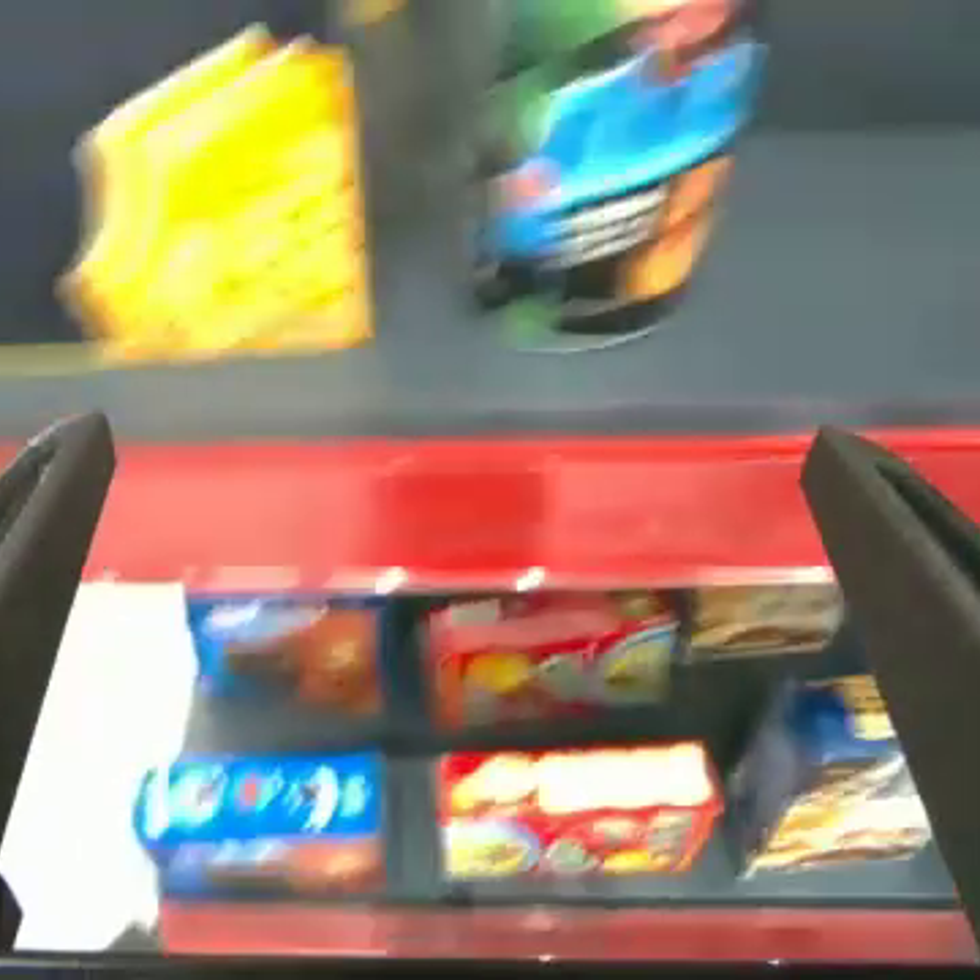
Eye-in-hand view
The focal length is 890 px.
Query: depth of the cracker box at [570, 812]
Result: 46.1 centimeters, roughly.
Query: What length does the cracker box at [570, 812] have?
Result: Estimated 14.4 centimeters.
